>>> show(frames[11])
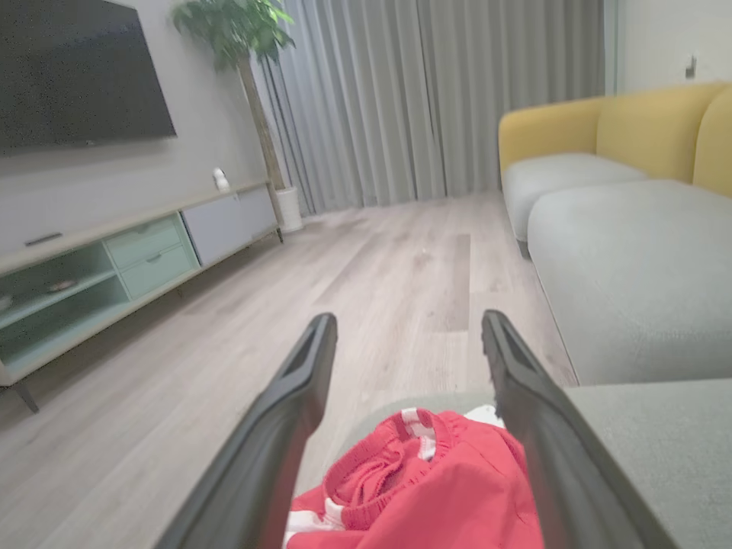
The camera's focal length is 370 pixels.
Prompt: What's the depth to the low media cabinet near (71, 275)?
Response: 1.75 metres

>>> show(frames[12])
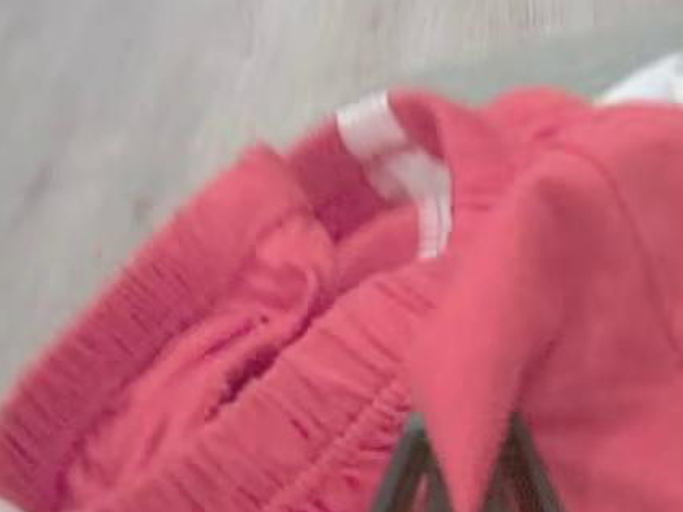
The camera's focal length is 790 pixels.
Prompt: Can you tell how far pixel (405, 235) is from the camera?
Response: 0.18 metres

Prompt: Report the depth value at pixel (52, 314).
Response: 0.87 metres

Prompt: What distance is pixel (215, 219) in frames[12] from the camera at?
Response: 0.18 metres

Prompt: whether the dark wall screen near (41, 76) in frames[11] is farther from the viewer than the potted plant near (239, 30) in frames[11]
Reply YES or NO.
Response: NO

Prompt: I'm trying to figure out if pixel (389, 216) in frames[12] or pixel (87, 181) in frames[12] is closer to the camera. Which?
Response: Pixel (389, 216) in frames[12]

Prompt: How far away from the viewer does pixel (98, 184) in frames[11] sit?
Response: 2.12 metres

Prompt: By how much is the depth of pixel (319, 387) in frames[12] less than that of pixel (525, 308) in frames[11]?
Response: 1.22 metres

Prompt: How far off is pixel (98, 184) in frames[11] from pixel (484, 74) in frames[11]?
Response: 3.04 metres

